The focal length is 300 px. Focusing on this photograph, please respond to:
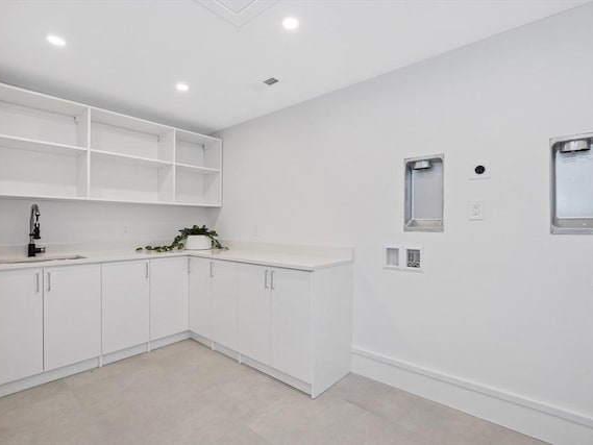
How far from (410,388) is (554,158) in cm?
173

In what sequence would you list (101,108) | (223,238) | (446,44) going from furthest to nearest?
(223,238) > (101,108) > (446,44)

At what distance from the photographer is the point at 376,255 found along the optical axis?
2.34 metres

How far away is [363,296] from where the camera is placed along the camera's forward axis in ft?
7.91

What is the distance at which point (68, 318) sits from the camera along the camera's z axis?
7.52ft

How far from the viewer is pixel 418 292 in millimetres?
2145

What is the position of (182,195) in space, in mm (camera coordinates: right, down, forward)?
(-1384, -330, 3623)

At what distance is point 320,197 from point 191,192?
6.05 ft

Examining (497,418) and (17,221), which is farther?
(17,221)

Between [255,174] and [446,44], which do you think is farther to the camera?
[255,174]

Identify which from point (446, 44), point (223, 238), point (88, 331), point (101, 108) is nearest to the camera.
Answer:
point (446, 44)

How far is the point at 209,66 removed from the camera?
7.22 ft

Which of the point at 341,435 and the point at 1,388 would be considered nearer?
the point at 341,435

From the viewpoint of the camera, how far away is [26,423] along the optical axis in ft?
5.72

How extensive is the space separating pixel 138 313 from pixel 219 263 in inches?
33.6

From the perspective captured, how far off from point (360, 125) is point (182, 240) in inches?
88.5

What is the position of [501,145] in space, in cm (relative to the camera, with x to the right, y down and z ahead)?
(124, -47, 184)

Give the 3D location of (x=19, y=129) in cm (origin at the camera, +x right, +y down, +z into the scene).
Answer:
(-234, -78, 248)

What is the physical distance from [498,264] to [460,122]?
94cm

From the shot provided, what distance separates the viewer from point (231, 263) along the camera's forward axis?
2626 millimetres

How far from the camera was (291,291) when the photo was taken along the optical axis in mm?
2170

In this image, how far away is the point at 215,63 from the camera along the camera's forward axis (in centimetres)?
216

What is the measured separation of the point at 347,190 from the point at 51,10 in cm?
217
